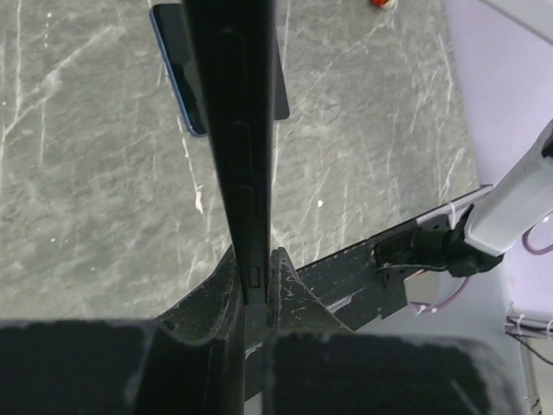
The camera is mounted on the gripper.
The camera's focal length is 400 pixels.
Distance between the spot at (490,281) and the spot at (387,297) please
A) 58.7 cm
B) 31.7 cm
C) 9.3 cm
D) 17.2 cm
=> B) 31.7 cm
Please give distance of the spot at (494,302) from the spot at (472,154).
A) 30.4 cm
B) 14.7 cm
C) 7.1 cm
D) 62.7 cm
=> A) 30.4 cm
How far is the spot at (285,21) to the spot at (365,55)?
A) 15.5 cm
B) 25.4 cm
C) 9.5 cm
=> A) 15.5 cm
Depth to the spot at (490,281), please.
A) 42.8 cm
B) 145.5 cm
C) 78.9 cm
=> C) 78.9 cm
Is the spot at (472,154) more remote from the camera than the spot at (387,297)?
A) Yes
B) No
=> A) Yes
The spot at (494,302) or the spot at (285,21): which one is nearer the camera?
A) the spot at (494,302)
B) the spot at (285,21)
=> B) the spot at (285,21)
